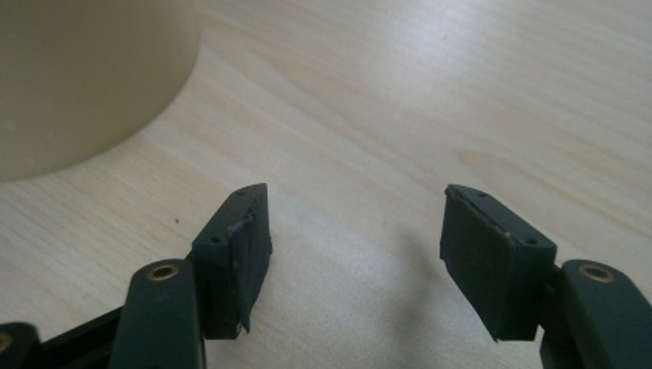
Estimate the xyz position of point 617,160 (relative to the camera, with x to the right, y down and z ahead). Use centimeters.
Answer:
(13.0, -1.1, 14.8)

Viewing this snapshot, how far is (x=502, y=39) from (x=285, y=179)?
14.2 cm

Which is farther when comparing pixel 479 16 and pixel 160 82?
pixel 479 16

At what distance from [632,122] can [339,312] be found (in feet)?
0.548

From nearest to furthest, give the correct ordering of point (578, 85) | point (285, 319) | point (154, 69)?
1. point (285, 319)
2. point (154, 69)
3. point (578, 85)

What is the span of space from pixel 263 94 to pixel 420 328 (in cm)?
11.4

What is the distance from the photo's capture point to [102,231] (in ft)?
0.391

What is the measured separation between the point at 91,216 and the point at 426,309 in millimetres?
125

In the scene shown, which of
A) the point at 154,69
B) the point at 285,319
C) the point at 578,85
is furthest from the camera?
the point at 578,85

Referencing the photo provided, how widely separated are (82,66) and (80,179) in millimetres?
43

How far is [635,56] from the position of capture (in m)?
0.181

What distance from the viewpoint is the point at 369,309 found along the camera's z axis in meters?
0.114

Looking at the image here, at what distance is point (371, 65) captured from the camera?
0.163 m

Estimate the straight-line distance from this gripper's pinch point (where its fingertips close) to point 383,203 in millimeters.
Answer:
24

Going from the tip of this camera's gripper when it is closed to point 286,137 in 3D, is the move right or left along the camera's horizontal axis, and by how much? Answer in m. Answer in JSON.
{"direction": "left", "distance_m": 0.025}

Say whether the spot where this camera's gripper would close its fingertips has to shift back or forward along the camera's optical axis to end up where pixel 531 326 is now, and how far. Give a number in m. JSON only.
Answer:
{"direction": "back", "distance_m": 0.043}

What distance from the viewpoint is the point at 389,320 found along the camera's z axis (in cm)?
11.3

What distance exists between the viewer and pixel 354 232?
0.412ft

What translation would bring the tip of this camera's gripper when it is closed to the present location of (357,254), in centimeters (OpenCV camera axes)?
(0.3, 1.9, 1.0)

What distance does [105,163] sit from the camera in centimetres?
13.1

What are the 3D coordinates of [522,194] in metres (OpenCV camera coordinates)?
(0.081, 0.004, 0.138)

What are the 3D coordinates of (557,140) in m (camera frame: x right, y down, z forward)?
(0.106, -0.020, 0.152)

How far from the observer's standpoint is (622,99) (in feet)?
0.543

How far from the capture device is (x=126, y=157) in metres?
0.133

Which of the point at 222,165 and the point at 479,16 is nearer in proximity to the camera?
the point at 222,165

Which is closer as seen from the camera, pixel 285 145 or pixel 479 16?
pixel 285 145

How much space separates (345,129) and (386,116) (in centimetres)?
2.1
